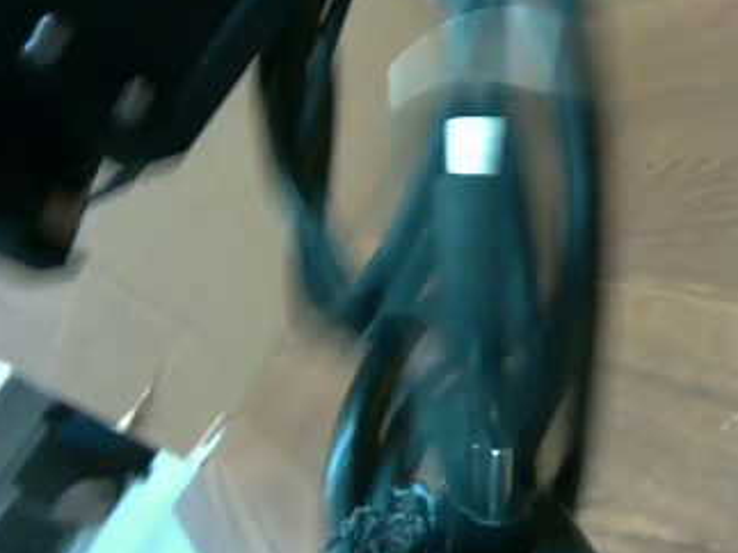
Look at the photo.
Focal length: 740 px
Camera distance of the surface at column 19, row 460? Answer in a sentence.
The surface at column 19, row 460 sits 351.8 centimeters from the camera.
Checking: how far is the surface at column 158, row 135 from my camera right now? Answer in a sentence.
The camera is separated from the surface at column 158, row 135 by 17.4 centimeters.
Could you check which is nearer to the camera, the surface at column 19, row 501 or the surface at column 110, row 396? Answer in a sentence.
Out of the surface at column 19, row 501 and the surface at column 110, row 396, closest to the camera is the surface at column 110, row 396.
